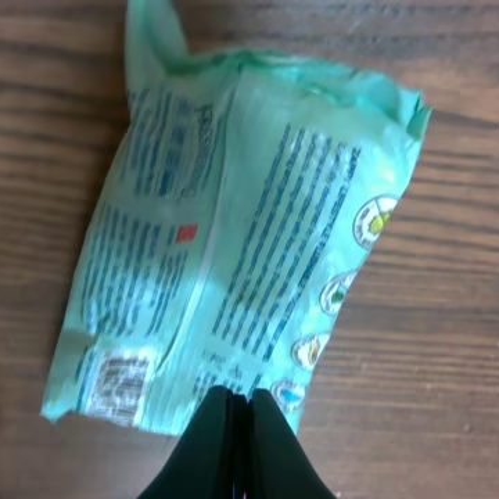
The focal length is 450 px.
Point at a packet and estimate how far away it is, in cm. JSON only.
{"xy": [258, 179], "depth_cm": 9.5}
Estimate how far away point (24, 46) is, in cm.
11.1
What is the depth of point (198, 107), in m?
0.097
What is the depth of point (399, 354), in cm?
15.3
